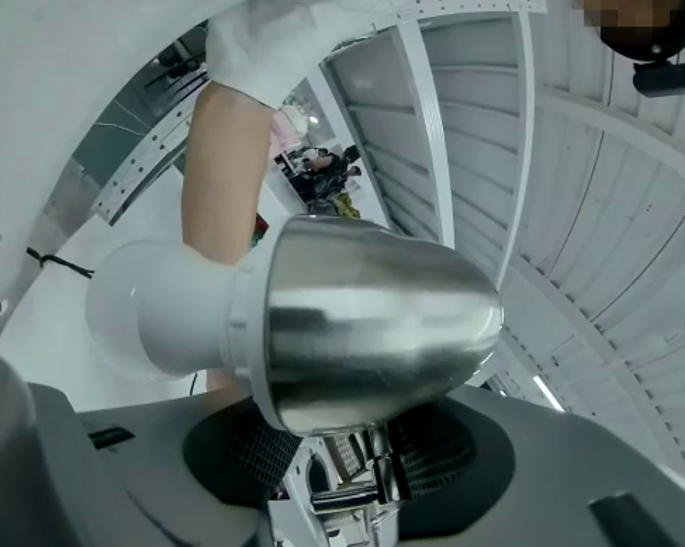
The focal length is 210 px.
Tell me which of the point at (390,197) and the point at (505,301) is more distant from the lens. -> point at (505,301)
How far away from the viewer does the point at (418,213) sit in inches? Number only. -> 34.7
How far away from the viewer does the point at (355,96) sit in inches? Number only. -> 27.1
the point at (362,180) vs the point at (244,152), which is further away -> point at (362,180)
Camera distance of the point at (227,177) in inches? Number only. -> 6.6
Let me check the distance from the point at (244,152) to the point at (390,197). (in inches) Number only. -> 41.6
